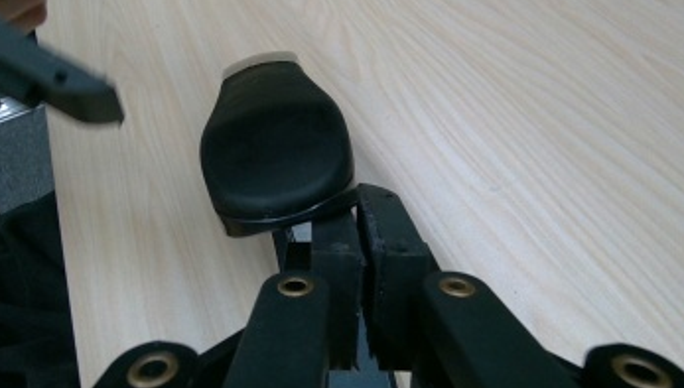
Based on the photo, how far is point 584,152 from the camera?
28.6 cm

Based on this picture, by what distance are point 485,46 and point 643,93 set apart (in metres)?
0.111

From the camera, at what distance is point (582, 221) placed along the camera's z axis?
0.861 feet

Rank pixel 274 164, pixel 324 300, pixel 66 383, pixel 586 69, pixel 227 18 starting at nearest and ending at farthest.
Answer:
pixel 324 300, pixel 274 164, pixel 66 383, pixel 586 69, pixel 227 18

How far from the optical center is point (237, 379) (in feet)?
0.169

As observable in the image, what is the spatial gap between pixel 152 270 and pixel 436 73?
9.68 inches

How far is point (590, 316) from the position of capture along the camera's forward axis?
0.235 metres

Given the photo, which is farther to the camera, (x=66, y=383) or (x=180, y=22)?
(x=180, y=22)

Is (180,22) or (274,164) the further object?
(180,22)

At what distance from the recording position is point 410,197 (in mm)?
278

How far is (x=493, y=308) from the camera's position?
6.7 centimetres

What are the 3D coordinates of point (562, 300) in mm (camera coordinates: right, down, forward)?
(119, 58, 240)

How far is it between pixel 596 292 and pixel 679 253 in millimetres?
54

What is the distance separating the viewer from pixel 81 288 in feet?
0.853

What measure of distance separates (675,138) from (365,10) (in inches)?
9.63

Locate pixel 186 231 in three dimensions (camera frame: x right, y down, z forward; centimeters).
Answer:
(-10.3, 2.5, 27.6)

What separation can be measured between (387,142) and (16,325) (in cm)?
26.6

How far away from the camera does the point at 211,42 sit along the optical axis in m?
0.367

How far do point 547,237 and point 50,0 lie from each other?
502 millimetres

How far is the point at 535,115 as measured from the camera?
0.304m

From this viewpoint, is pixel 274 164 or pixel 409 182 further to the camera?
pixel 409 182

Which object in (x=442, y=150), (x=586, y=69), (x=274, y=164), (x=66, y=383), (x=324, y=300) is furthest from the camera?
(x=586, y=69)

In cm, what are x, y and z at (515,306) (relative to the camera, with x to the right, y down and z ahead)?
(9.4, 6.1, 24.0)
